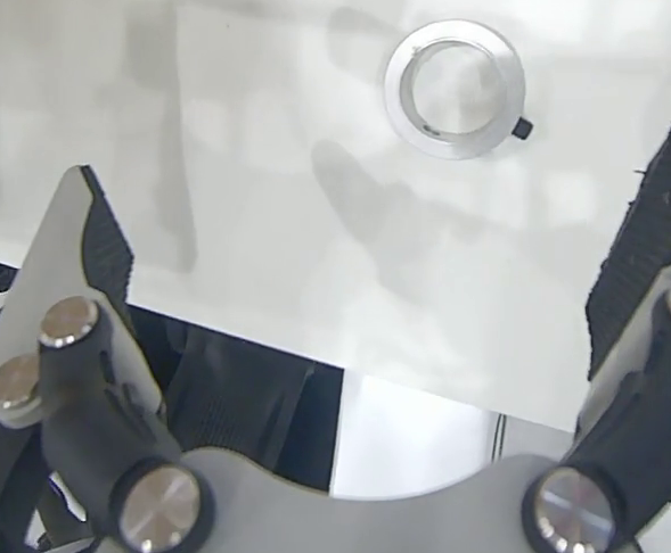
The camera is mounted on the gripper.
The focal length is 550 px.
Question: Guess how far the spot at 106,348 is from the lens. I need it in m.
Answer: Approximately 0.088 m.

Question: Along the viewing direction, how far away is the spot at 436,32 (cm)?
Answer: Approximately 17.8 cm.

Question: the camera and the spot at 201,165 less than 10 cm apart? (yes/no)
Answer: No.

